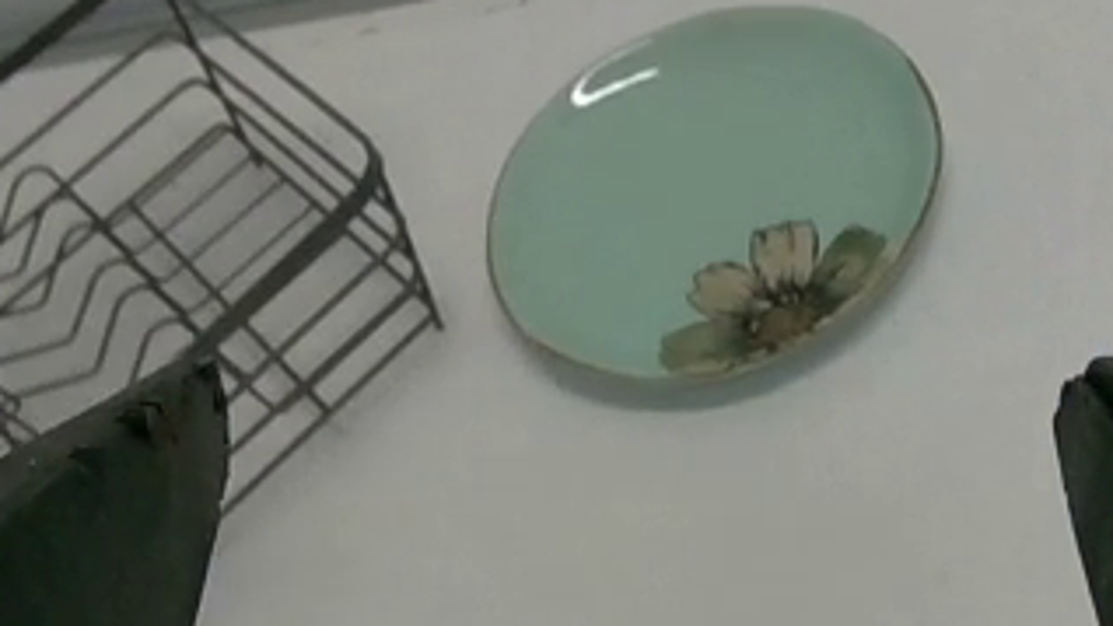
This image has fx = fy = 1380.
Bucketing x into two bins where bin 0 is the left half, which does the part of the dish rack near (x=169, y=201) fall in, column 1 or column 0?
column 0

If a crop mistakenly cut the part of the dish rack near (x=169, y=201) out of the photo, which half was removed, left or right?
left

